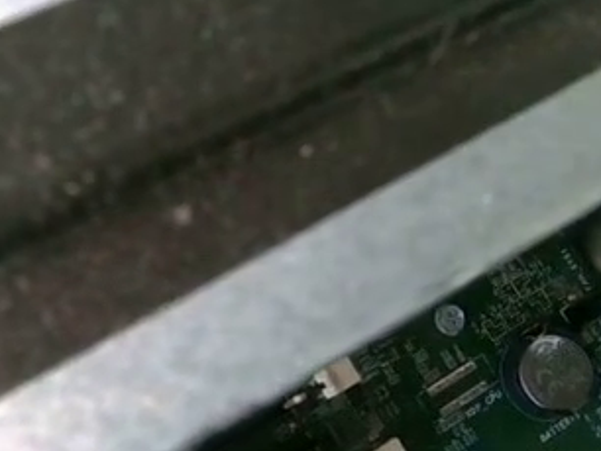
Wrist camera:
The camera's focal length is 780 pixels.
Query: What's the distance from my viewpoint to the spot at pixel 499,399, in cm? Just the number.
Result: 19.6
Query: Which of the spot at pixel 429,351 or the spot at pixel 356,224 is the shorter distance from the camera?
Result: spot at pixel 356,224
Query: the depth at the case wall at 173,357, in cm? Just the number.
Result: 2.9
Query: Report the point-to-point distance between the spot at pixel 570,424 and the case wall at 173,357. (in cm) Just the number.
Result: 19.0
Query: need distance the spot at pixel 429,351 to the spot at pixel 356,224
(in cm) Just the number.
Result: 16.8
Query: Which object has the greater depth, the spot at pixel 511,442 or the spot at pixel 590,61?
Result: spot at pixel 511,442
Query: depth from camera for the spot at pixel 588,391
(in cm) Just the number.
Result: 19.7
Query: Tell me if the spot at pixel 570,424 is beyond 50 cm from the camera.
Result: no
